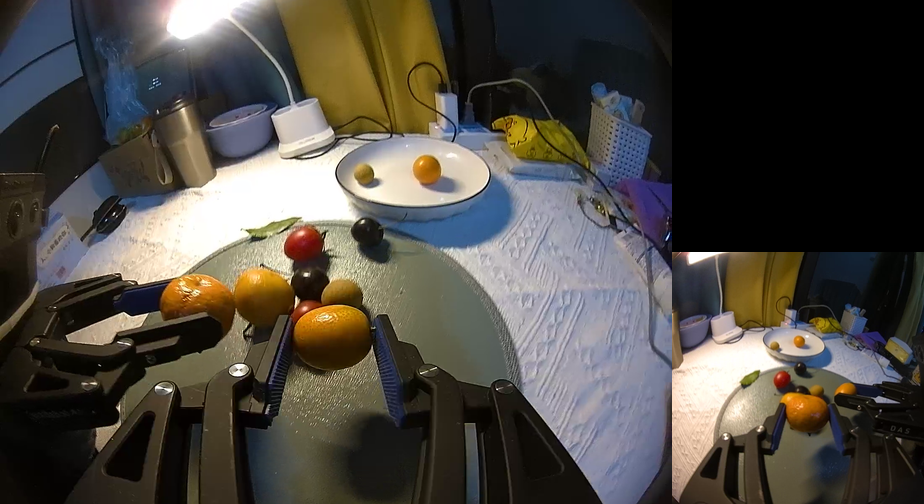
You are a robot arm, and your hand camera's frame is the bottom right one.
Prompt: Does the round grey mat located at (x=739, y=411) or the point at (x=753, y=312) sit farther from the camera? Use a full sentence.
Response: Comparing the point at (x=753, y=312) and the round grey mat located at (x=739, y=411), the more distant object is the point at (x=753, y=312).

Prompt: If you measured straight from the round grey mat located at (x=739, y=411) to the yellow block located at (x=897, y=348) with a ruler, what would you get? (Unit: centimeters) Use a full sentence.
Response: The real-world distance between the round grey mat located at (x=739, y=411) and the yellow block located at (x=897, y=348) is approximately 56 cm.

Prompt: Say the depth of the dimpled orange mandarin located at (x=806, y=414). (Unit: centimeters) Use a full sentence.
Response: Relative to the camera, the dimpled orange mandarin located at (x=806, y=414) sits at a depth of 10 cm.

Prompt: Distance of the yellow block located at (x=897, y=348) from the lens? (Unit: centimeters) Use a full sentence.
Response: The range from the camera to the yellow block located at (x=897, y=348) is 35 cm.

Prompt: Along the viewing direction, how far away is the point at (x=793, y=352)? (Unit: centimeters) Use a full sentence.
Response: From the lens, the point at (x=793, y=352) is about 32 cm away.

